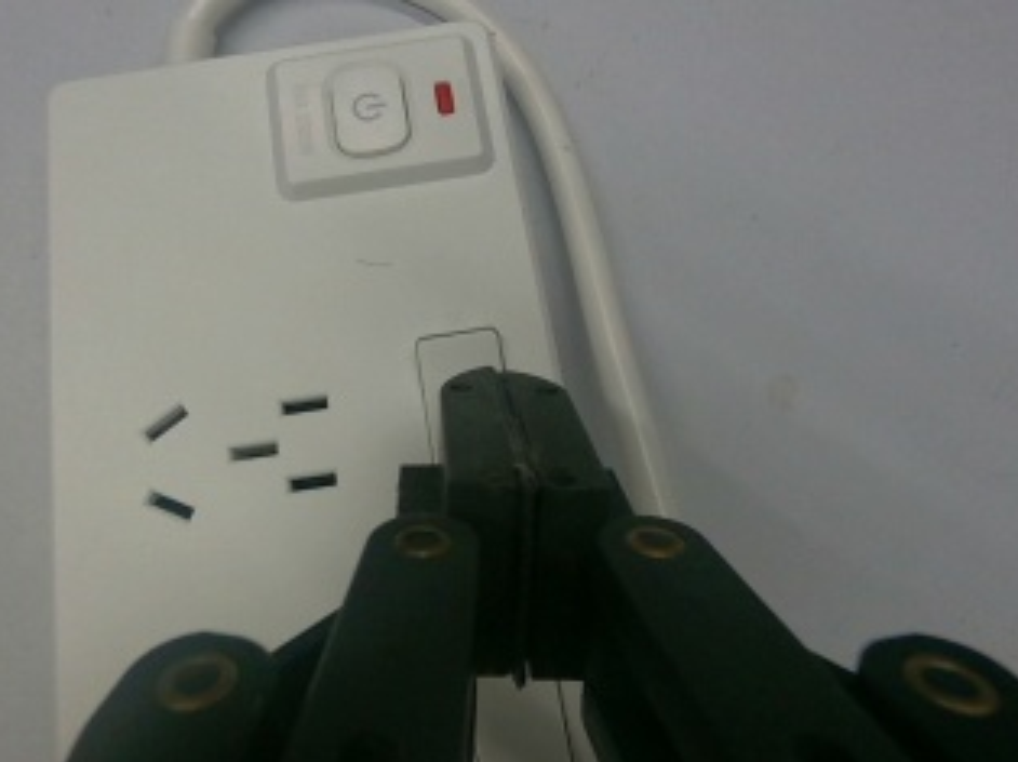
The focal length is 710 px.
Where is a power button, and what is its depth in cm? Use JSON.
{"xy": [367, 111], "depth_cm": 12.5}
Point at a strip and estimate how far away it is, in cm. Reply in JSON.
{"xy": [238, 277], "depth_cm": 12.1}
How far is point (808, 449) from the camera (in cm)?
13.4
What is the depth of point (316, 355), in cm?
11.7
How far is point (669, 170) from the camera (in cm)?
14.9
